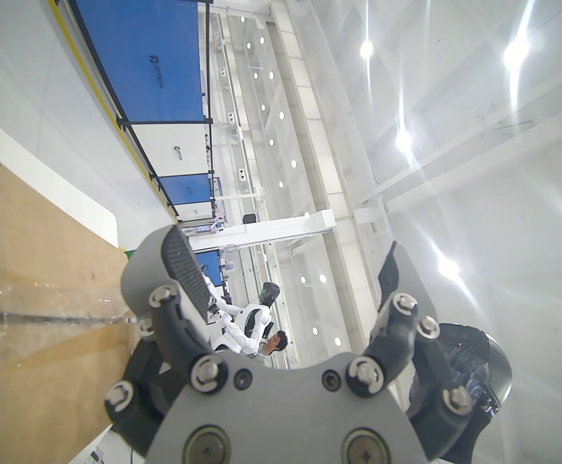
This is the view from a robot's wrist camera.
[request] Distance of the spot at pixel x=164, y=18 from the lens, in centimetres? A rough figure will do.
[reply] I'd say 158 centimetres.
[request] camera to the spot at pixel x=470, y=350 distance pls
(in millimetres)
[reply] Maybe 414 millimetres.
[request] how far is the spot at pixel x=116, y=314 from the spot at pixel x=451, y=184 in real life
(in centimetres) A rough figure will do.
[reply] Roughly 456 centimetres.
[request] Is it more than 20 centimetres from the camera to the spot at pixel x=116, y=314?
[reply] Yes.
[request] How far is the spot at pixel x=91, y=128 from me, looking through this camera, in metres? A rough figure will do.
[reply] Somewhere near 1.85 metres.
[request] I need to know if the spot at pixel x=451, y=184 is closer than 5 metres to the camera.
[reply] Yes.
